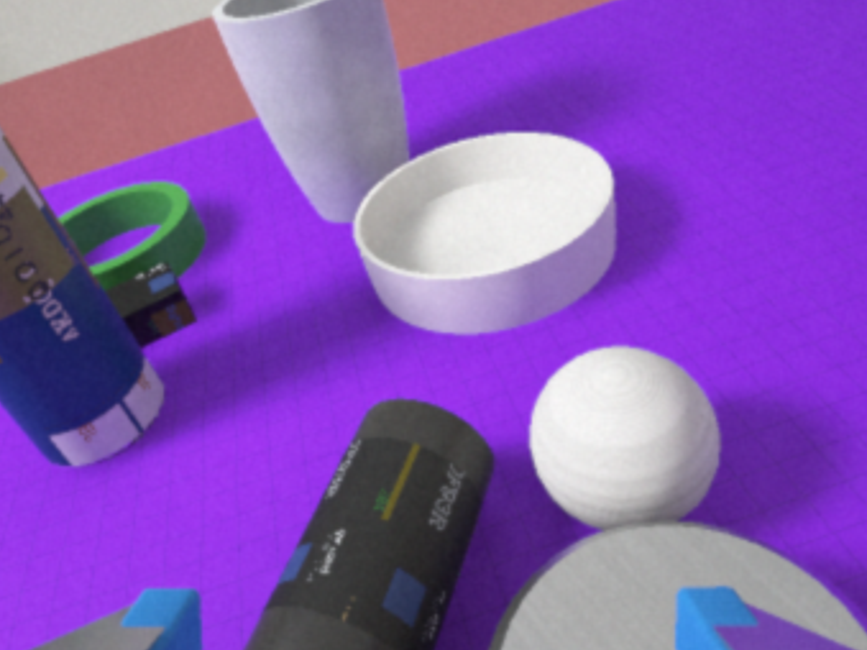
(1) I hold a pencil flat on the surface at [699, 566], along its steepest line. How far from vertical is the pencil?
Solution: 90 degrees
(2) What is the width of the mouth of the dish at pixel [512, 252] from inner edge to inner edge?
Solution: 11cm
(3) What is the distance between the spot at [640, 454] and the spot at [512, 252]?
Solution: 16cm
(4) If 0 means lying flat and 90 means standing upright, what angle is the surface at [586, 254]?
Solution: 88 degrees
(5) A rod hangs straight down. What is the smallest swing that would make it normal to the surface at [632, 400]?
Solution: 20 degrees
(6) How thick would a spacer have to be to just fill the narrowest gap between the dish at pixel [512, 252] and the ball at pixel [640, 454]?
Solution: 6cm
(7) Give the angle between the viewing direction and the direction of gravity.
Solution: 51 degrees
